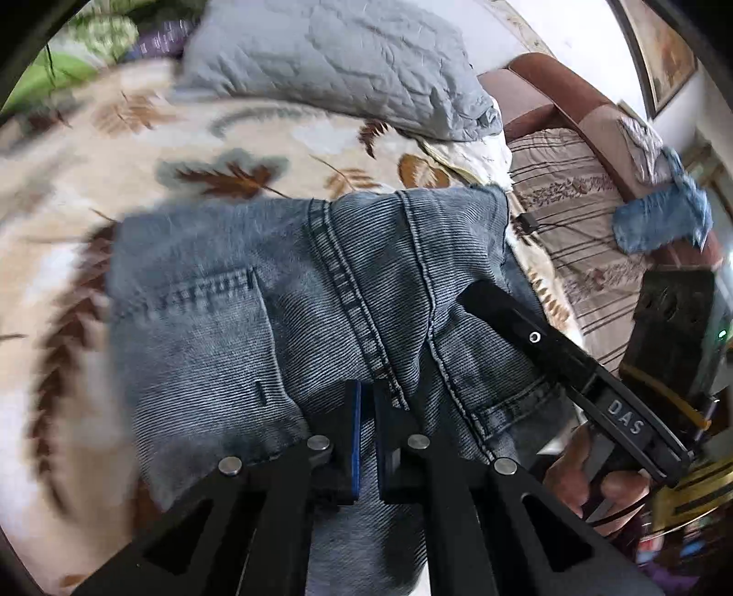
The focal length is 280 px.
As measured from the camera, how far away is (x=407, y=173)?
0.41m

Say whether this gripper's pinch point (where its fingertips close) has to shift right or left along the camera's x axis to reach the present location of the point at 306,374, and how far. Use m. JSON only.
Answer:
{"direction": "left", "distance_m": 0.028}

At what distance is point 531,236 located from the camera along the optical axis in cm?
55.0

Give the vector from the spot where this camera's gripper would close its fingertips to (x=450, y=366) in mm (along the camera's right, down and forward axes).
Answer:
(42, -10, 0)

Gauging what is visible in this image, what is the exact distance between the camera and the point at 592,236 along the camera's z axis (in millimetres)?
517

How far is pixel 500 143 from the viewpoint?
1.689 ft

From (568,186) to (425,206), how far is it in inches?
28.73

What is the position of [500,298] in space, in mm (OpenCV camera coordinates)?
(69, -8, 130)

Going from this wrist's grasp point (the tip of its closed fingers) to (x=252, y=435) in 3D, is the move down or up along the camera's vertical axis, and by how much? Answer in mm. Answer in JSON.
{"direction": "down", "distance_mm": 20}

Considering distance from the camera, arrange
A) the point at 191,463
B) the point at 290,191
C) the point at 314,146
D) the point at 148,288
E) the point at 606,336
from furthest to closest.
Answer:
the point at 606,336, the point at 314,146, the point at 290,191, the point at 148,288, the point at 191,463

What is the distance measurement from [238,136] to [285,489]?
367 mm

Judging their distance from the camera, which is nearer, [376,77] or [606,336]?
[376,77]

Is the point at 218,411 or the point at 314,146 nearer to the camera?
the point at 218,411

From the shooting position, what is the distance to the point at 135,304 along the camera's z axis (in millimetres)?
120

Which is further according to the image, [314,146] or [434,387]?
[314,146]

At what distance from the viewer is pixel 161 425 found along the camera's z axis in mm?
103

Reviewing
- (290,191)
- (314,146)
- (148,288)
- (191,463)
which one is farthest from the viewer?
(314,146)

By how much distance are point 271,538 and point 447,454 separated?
0.05 metres

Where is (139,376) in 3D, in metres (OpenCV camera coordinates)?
(-0.116, 0.031, 0.107)

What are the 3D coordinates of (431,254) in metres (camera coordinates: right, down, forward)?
(0.033, -0.030, 0.133)

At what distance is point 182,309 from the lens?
0.12 metres

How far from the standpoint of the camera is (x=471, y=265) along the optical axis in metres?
0.14

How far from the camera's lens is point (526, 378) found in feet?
0.41

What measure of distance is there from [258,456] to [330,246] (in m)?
0.11

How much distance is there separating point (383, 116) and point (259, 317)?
484 mm

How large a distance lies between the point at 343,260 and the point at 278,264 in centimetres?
3.8

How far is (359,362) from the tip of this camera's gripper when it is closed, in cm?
1.3
